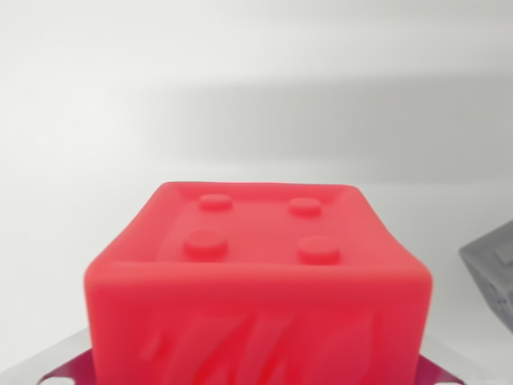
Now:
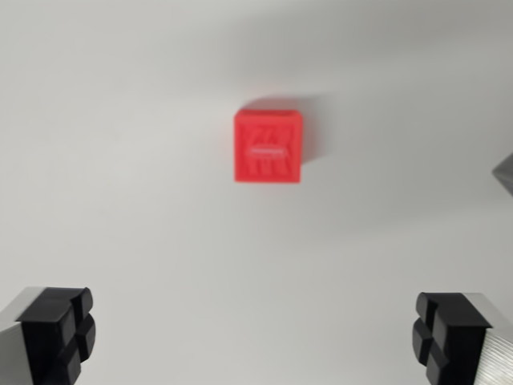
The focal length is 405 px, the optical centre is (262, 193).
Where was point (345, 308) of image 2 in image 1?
out of view
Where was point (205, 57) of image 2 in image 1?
out of view
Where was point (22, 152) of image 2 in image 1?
out of view
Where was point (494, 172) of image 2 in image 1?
[460, 251]
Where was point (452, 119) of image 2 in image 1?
[420, 166]
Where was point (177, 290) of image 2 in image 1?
out of view
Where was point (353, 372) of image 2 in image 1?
out of view
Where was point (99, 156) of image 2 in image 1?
out of view
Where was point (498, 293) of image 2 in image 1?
out of view
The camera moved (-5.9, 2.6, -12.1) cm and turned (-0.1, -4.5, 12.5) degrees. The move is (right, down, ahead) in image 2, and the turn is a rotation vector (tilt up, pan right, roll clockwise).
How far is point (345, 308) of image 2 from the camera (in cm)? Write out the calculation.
In image 1: out of view, so can't triangulate
Depth by eye: about 42.1 cm
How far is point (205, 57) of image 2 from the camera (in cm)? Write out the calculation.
In image 1: out of view, so can't triangulate
Depth by eye: about 35.1 cm
